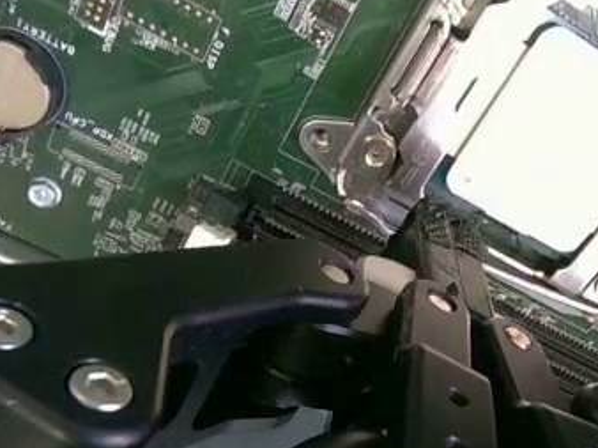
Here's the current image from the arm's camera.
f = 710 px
Depth reading at pixel [287, 411]?
A. 4.2 inches
B. 6.7 inches

A. 4.2 inches

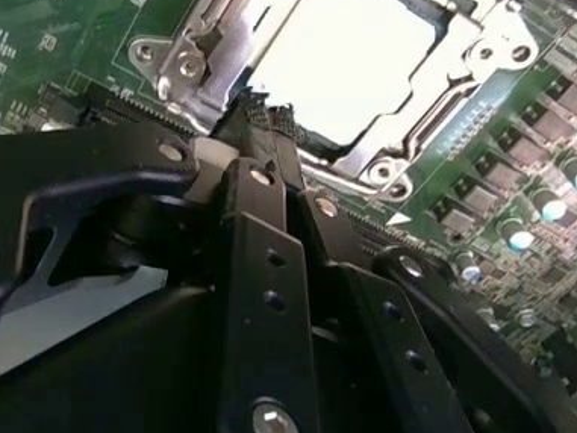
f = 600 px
Depth reading at pixel [379, 332]?
A. 3.5 inches
B. 7.5 inches
C. 11.0 inches
D. 5.2 inches

A. 3.5 inches

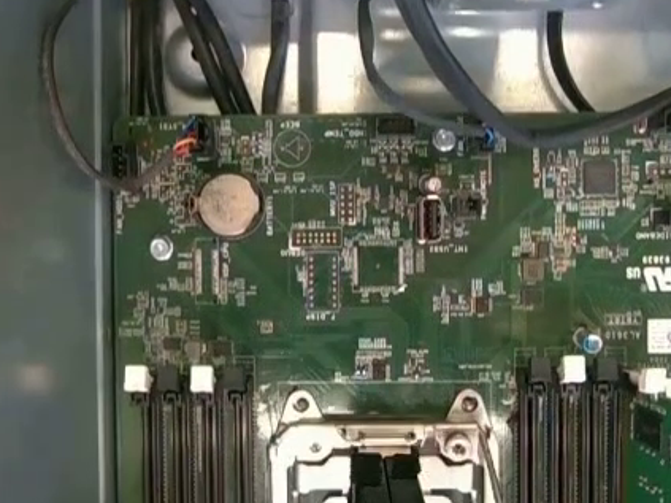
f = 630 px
Depth reading at pixel [559, 497]?
A. 16.9 inches
B. 8.1 inches
C. 3.9 inches

B. 8.1 inches

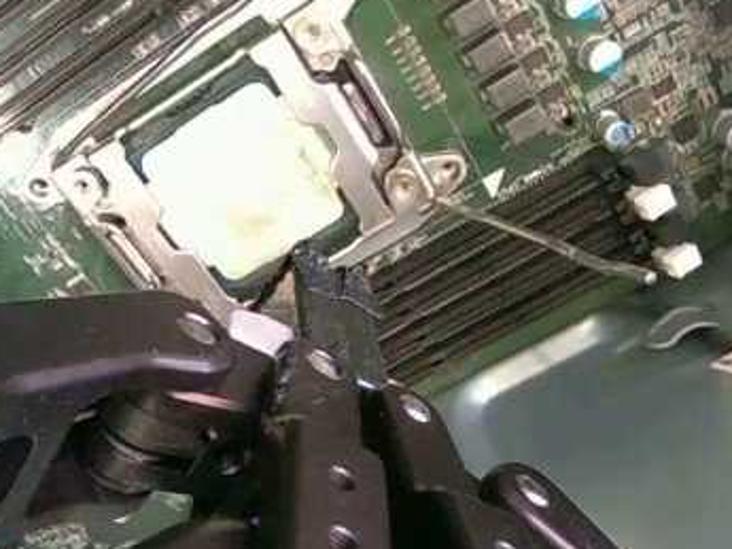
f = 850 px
Depth reading at pixel [232, 98]?
A. 8.2 inches
B. 15.2 inches

A. 8.2 inches

